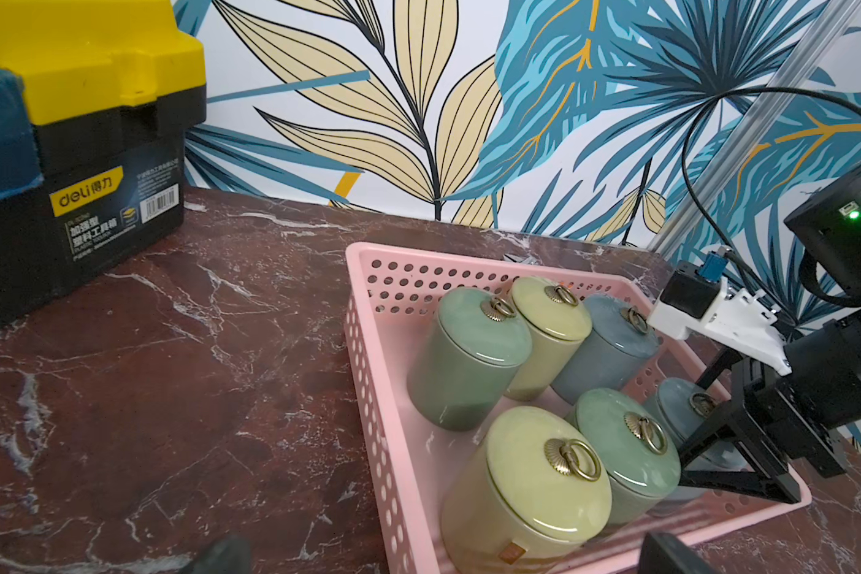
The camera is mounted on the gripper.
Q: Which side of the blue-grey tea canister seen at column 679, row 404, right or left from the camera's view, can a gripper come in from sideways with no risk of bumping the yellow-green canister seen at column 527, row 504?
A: right
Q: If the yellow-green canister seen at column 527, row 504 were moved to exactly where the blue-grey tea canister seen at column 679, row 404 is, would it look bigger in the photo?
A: no
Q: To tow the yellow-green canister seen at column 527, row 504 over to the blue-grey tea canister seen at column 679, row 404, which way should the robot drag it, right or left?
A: right
